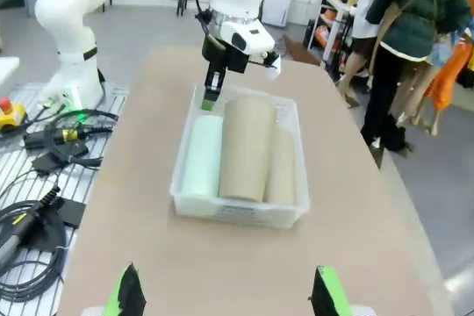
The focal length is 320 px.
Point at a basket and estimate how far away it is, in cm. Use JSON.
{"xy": [243, 212], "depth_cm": 48.6}
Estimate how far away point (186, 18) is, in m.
3.421
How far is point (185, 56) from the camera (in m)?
0.916
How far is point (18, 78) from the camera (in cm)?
221.0
